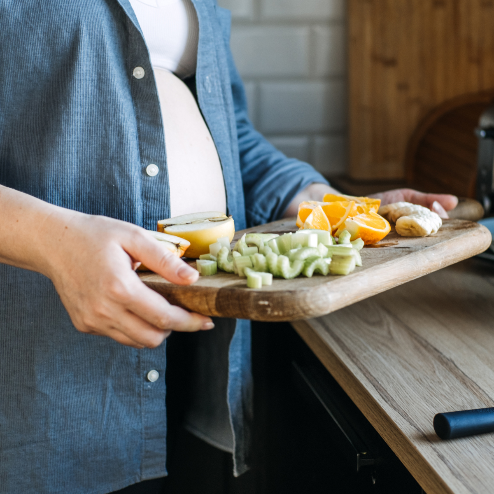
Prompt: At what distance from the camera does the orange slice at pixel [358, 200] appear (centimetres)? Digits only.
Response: 87.7

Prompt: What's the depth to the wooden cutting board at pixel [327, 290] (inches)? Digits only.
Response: 25.9

